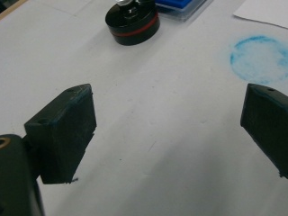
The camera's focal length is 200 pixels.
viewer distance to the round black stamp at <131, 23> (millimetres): 181
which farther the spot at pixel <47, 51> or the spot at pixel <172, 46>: spot at pixel <47, 51>
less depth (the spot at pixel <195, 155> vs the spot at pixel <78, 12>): spot at pixel <195, 155>
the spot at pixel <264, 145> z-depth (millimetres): 83
